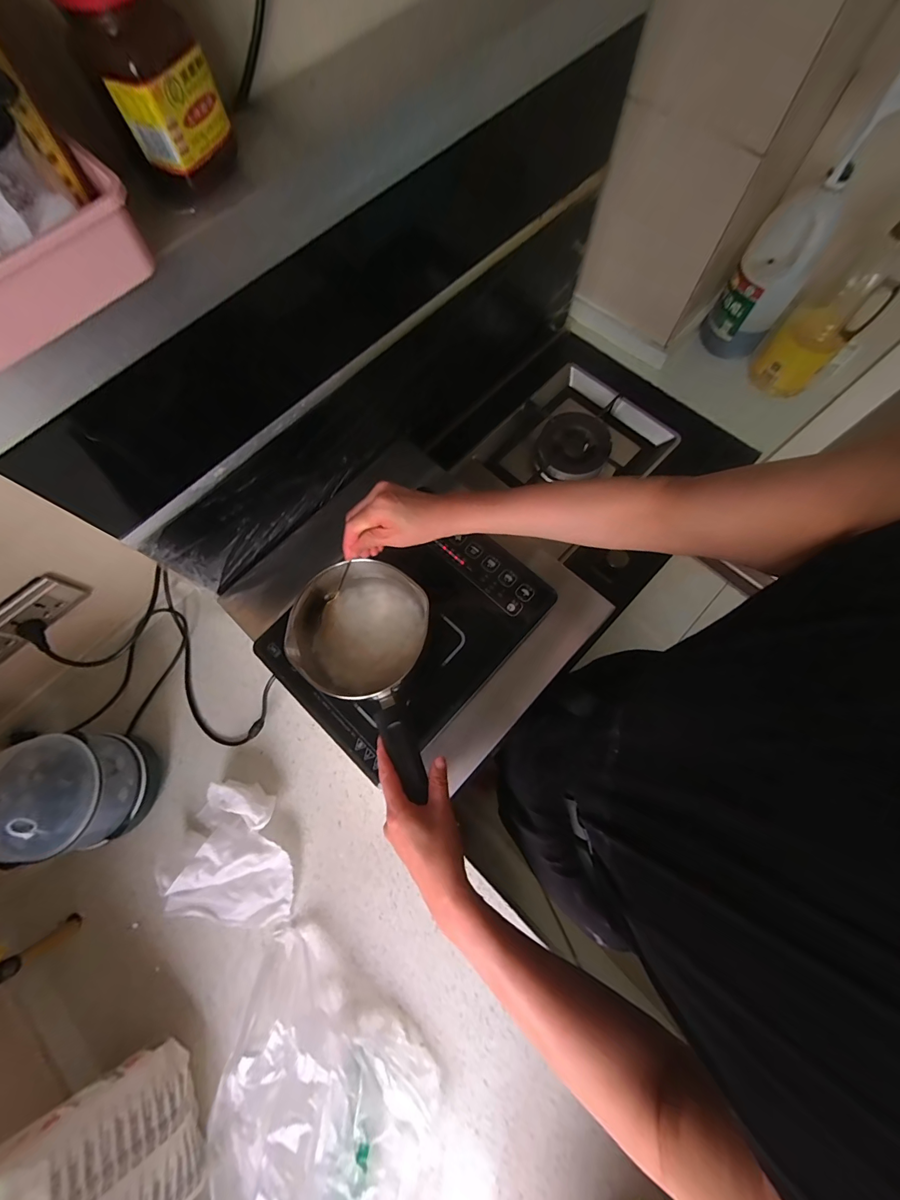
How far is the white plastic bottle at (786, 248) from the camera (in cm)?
79.4
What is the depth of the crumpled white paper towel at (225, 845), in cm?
60.1
